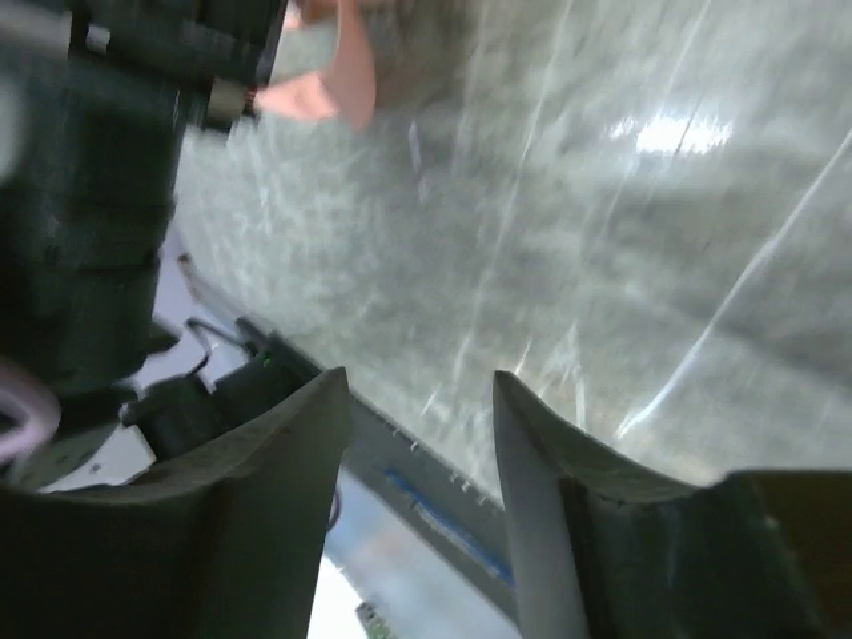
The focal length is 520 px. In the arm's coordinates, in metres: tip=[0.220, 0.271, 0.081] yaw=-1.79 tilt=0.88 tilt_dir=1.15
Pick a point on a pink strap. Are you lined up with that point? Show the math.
Pink strap: at (353, 103)
Going straight down, the gripper lands at: (573, 285)
Offset right in the picture ≈ -0.105 m
Offset up in the picture ≈ 0.038 m
Picture right, in the arm's axes = (cos(yaw), sin(yaw)) = (cos(-1.79), sin(-1.79)) = (-0.217, -0.976)
Picture up, in the arm's axes = (-sin(yaw), cos(yaw)) = (0.976, -0.217)
Move = offset right · picture right + offset up · picture up = -0.105 · (-0.217, -0.976) + 0.038 · (0.976, -0.217) = (0.060, 0.094) m
Target = tip + move = (0.220, 0.271) + (0.060, 0.094) = (0.280, 0.365) m
Length of the move = √(0.060² + 0.094²) = 0.112 m
Lined up (within 0.02 m)? 0.112 ≥ 0.02, so no
